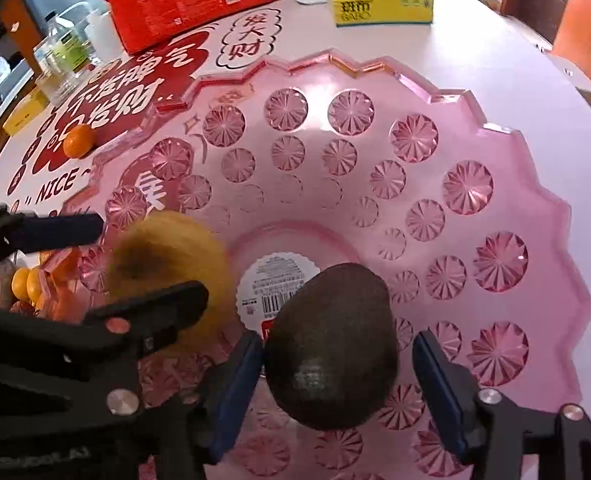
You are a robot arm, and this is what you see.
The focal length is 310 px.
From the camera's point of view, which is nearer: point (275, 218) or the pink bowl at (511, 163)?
Pretty sure it's the pink bowl at (511, 163).
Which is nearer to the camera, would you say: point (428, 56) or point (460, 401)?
Point (460, 401) is closest.
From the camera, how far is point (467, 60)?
The depth is 26.2 centimeters.
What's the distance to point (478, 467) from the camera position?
Around 4.4 centimeters.
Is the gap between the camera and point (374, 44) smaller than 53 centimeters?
yes
